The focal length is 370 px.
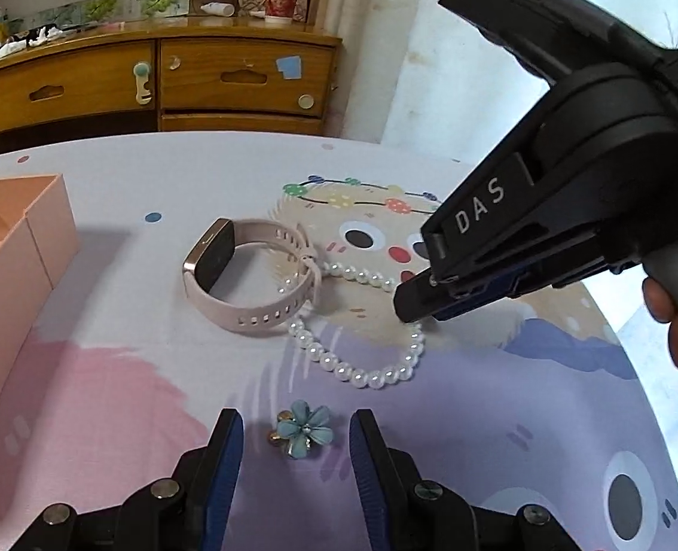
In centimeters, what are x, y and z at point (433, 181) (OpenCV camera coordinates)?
(8.7, -8.7, 32.4)

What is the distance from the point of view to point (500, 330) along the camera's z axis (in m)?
0.199

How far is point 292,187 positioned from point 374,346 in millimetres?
139

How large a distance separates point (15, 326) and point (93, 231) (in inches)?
3.33

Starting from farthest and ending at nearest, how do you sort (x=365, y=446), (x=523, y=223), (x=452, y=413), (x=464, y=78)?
1. (x=464, y=78)
2. (x=452, y=413)
3. (x=365, y=446)
4. (x=523, y=223)

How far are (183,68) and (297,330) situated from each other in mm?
651

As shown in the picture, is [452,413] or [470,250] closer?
[470,250]

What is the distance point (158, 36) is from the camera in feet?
1.682

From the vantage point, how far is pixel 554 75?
0.074 meters

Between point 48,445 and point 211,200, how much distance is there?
174 millimetres

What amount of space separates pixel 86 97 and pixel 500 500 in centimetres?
83.7

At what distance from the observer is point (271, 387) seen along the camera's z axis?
14.0cm

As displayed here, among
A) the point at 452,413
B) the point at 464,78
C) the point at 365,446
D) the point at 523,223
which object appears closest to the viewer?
the point at 523,223

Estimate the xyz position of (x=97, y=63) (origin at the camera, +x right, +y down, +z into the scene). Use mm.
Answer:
(-432, -430, 507)

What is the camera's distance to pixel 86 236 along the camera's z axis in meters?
0.179

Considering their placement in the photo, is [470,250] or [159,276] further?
[159,276]

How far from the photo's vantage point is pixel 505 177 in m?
0.071

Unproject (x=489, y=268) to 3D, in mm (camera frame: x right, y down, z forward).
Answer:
(44, -3, 102)

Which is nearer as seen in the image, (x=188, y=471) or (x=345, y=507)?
(x=188, y=471)

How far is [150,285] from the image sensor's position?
16.4 cm

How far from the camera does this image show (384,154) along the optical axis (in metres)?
0.343

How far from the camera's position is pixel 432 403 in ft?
0.500

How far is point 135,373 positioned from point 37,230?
84mm
